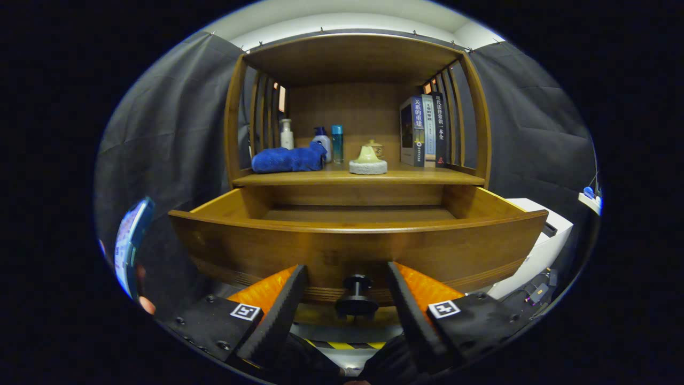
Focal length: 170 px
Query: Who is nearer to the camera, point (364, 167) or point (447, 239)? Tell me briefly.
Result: Point (447, 239) is closer.
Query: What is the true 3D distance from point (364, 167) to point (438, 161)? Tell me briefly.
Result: Somewhere around 28.6 cm.
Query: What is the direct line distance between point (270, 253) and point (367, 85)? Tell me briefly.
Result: Estimated: 72.5 cm.
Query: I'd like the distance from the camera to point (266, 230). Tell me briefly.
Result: About 14.3 cm from the camera.
